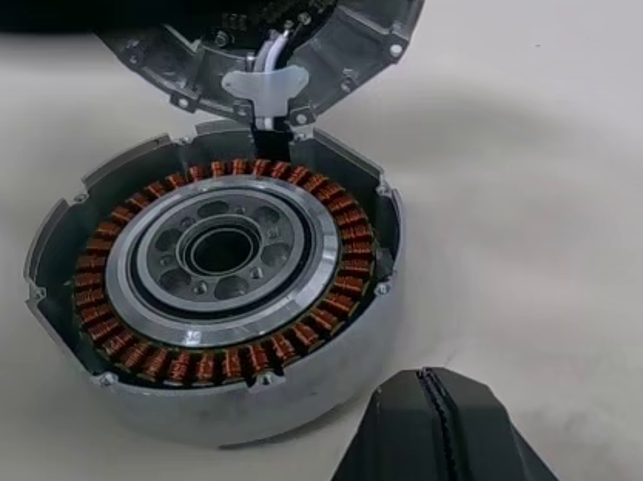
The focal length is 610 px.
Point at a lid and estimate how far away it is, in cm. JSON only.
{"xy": [349, 30], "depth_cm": 15.6}
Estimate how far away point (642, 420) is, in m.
0.14
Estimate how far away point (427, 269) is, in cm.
17.7
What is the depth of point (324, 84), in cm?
16.8
